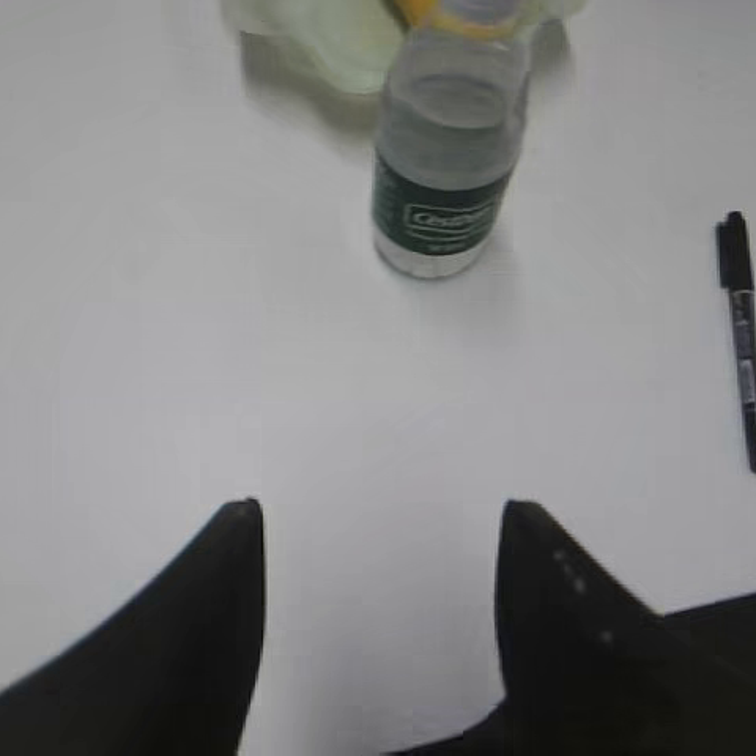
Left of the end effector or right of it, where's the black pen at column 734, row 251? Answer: right
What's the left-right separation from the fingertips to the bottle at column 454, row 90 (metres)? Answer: right 0.030
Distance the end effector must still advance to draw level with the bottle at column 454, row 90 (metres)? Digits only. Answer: 0.197
